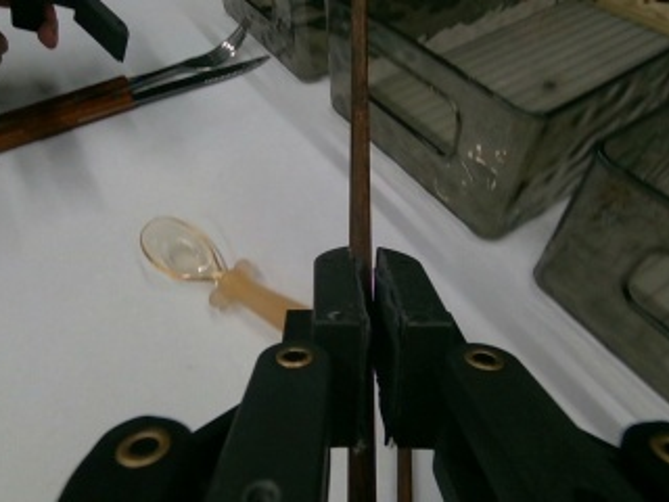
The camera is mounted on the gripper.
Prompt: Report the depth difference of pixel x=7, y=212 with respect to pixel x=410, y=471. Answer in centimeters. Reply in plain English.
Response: Pixel x=7, y=212 is 9.7 centimeters farther back.

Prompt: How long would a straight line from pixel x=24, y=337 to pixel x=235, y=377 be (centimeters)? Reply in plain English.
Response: Roughly 10.9 centimeters.

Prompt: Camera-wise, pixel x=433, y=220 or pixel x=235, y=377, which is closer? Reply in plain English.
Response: Pixel x=235, y=377 is the nearer one.

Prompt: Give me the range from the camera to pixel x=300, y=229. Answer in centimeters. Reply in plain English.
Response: I'd estimate 24.3 centimeters.

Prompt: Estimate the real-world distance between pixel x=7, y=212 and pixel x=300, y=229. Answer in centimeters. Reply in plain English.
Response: About 18.0 centimeters.

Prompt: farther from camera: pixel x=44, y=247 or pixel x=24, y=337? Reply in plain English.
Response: It's pixel x=44, y=247.

